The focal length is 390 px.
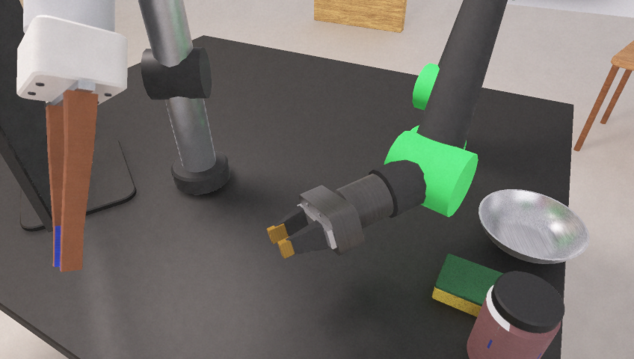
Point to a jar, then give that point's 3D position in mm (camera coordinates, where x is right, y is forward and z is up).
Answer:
(516, 318), at (179, 352, -125)

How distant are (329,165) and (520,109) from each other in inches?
19.19

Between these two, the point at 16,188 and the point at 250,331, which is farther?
the point at 16,188

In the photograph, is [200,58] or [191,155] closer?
[200,58]

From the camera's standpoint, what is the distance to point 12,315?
0.501 meters

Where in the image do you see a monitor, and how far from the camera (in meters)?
[32, 140], 0.440 meters

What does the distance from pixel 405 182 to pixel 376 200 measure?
0.040m

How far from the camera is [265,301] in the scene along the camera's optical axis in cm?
50.0

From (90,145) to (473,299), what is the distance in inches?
16.75

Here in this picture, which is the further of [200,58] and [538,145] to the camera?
[538,145]

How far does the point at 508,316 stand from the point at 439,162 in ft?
0.568

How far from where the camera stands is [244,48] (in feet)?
4.026

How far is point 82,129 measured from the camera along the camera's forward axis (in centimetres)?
26.8

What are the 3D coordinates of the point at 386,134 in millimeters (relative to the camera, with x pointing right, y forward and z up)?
(145, 815, 94)

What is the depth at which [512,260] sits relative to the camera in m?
0.547

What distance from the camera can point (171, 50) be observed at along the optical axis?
533 mm

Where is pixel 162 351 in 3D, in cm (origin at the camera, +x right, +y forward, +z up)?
(-17.6, 44.8, -19.5)

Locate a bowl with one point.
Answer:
(533, 226)

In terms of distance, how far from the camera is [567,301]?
1.259 m

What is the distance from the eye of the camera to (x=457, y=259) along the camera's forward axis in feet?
1.687
